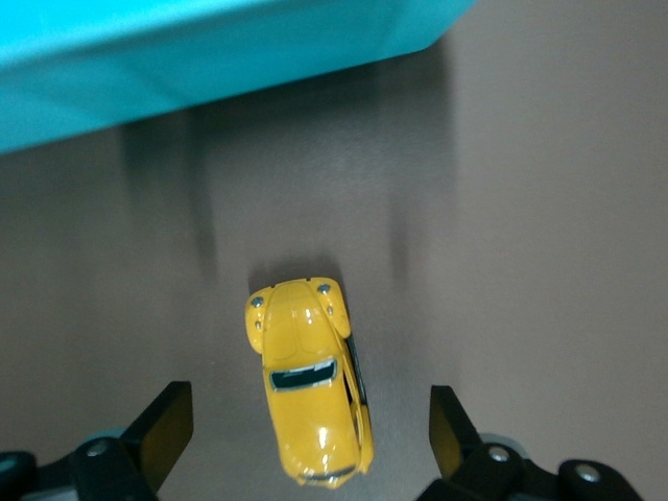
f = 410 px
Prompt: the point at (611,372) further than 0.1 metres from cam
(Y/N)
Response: Y.

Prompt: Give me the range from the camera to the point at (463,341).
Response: The camera is 0.205 metres from the point at (463,341).

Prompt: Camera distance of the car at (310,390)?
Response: I'd estimate 0.173 metres.

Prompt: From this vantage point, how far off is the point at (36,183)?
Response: Its depth is about 0.190 metres.

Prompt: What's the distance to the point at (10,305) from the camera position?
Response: It's 0.199 metres away.

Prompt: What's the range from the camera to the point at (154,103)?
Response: 0.164 metres or so.

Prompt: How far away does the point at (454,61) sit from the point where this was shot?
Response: About 0.183 metres.

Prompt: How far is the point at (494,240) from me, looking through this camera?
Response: 0.197 metres or so.

